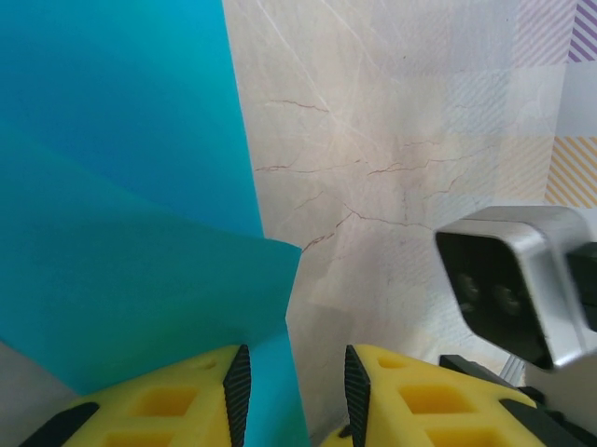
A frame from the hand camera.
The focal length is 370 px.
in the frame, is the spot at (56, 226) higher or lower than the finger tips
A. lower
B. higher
B
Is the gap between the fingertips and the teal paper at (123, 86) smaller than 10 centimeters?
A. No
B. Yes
B
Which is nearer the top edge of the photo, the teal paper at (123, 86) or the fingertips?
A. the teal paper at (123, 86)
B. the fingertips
A
